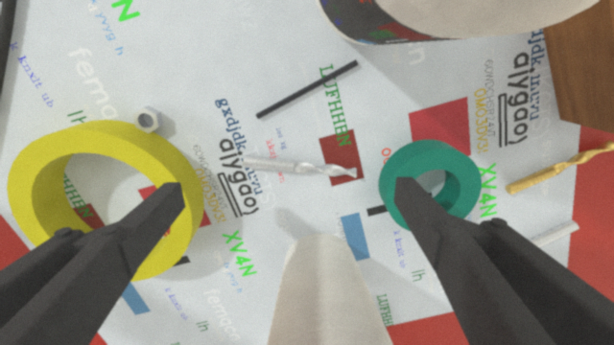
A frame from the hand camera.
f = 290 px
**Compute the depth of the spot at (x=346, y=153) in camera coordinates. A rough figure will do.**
About 18 cm

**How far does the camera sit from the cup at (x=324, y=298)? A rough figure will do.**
About 14 cm

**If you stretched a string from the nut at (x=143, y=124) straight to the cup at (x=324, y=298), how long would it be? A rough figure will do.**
About 14 cm

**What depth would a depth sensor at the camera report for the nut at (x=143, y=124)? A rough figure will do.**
About 17 cm

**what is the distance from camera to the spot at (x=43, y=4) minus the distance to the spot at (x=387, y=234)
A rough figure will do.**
About -6 cm

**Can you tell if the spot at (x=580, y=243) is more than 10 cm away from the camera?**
Yes

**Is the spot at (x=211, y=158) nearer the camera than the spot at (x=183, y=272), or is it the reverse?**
The spot at (x=211, y=158)

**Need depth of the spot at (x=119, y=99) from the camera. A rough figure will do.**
About 16 cm

